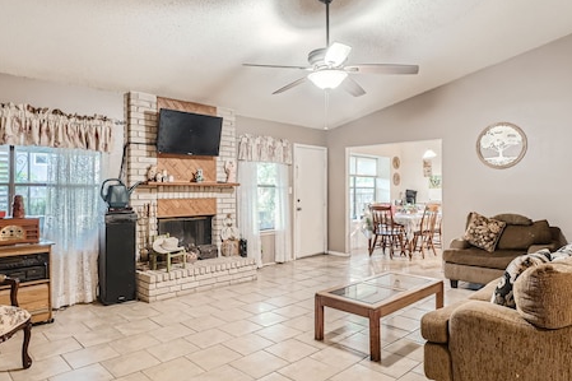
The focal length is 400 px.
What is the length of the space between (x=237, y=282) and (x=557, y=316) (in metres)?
3.99

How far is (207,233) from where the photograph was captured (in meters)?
5.71

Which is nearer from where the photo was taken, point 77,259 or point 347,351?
point 347,351

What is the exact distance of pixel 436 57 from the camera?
5.00m

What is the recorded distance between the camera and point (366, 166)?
926 cm

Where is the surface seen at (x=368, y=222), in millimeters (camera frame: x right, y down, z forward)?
(1575, 603, 7534)

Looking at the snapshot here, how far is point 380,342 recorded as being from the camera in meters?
3.05

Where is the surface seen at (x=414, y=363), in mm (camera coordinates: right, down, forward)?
(948, 1275, 2929)

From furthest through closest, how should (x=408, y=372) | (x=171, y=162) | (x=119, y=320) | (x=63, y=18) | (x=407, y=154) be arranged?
(x=407, y=154) → (x=171, y=162) → (x=119, y=320) → (x=63, y=18) → (x=408, y=372)

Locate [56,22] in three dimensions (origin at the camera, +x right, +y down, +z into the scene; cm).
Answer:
(-192, -141, 333)

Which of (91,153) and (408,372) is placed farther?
(91,153)

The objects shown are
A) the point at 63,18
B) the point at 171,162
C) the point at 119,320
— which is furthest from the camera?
the point at 171,162

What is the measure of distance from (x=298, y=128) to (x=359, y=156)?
2407 millimetres

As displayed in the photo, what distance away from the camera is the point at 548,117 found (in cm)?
500

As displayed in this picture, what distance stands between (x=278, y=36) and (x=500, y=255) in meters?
3.65

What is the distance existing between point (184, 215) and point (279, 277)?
1.60m

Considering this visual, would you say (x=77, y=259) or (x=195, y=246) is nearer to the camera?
(x=77, y=259)

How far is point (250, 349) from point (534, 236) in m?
3.82

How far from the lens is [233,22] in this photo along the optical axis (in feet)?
12.0

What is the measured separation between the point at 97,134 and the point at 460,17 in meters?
4.16

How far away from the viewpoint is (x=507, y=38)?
4.73 metres

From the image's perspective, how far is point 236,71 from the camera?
4.72 meters

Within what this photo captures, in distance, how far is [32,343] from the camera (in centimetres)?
338
